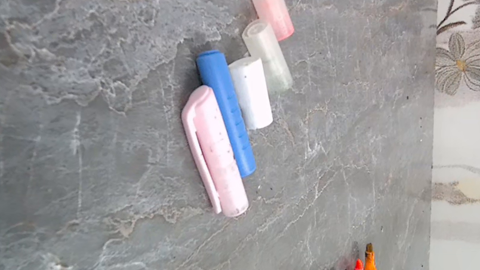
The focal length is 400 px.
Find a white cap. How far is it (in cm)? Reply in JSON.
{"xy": [247, 72], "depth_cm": 18.7}
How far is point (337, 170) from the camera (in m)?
0.314
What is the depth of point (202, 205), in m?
0.182
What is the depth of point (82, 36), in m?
0.130
